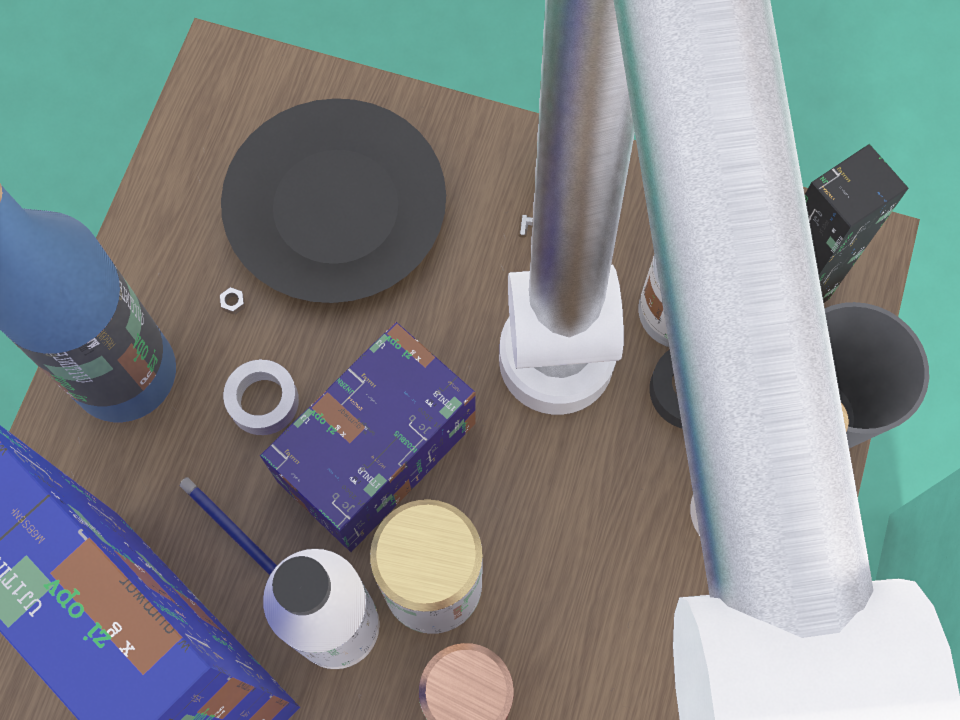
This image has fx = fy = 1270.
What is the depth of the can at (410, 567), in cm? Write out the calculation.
True size ~ 6.4 cm
Edge pixels: (371, 567), (481, 567)
Size in the image = 481 - 371 = 110 px
Distance = focal length * true size / size in the image = 1270 * 6.4 / 110 = 73.9 cm
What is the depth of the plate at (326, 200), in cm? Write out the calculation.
True size ~ 16.4 cm
Edge pixels: (221, 200), (445, 200)
Size in the image = 445 - 221 = 224 px
Distance = focal length * true size / size in the image = 1270 * 16.4 / 224 = 93.0 cm
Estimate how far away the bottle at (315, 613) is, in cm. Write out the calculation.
True size ~ 5.5 cm
Edge pixels: (280, 637), (362, 583)
Size in the image = sqrt((362 - 280)**2 + (637 - 583)**2) = 98 px
Distance = focal length * true size / size in the image = 1270 * 5.5 / 98 = 71.3 cm
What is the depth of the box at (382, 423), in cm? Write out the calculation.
True size ~ 12.8 cm
Edge pixels: (303, 506), (441, 363)
Size in the image = sqrt((441 - 303)**2 + (506 - 363)**2) = 199 px
Distance = focal length * true size / size in the image = 1270 * 12.8 / 199 = 81.7 cm
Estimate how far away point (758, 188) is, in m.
0.368
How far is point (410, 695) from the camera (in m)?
0.834
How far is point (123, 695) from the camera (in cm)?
54.8
